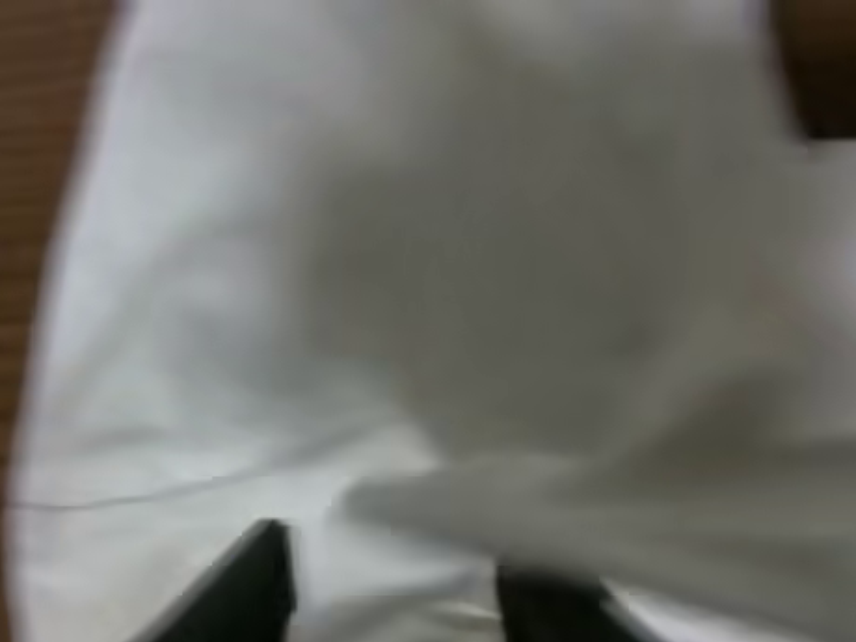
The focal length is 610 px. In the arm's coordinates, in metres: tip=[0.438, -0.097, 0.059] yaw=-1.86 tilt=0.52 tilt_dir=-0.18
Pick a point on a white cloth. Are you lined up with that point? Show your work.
White cloth: at (468, 254)
Going straight down, the gripper lands at: (406, 483)
Gap right in the picture ≈ 0.016 m
Gap up in the picture ≈ 0.059 m
Picture right, in the arm's axes = (cos(yaw), sin(yaw)) = (cos(-1.86), sin(-1.86)) = (-0.285, -0.958)
Picture up, in the arm's axes = (-sin(yaw), cos(yaw)) = (0.958, -0.285)
Move = gap right × picture right + gap up × picture up = 0.016 × (-0.285, -0.958) + 0.059 × (0.958, -0.285) = (0.052, -0.032) m
Goal = tip + move = (0.438, -0.097) + (0.052, -0.032) = (0.490, -0.129) m
Length of the move = √(0.052² + (-0.032)²) = 0.061 m
Lined up (within 0.02 m)? 0.061 ≥ 0.02, so no
